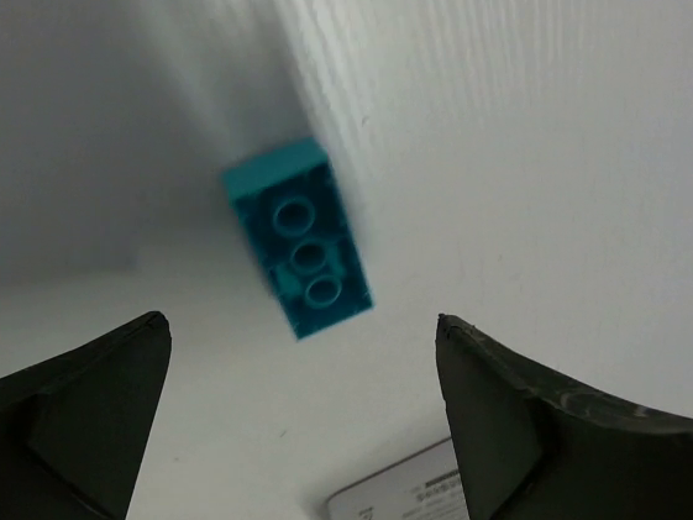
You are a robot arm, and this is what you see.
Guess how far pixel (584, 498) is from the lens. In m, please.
0.067 meters

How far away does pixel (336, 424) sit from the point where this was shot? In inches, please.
9.8 inches

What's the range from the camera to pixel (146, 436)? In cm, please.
12.7 centimeters

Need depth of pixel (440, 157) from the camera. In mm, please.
181 millimeters

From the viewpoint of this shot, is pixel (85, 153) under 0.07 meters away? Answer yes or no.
no

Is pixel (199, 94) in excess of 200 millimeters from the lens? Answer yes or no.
no

